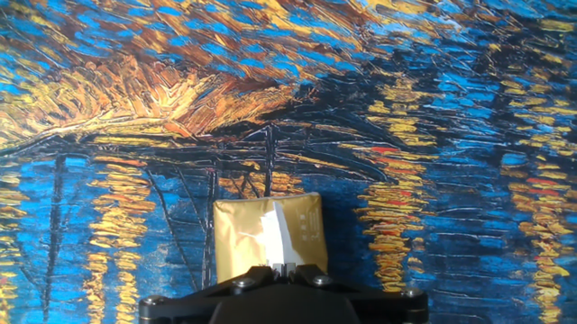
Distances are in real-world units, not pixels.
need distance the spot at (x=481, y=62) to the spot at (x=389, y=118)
4 in

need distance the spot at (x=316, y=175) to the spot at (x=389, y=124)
3 in

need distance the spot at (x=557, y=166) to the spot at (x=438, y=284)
6 in

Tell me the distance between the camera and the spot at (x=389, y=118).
15 in

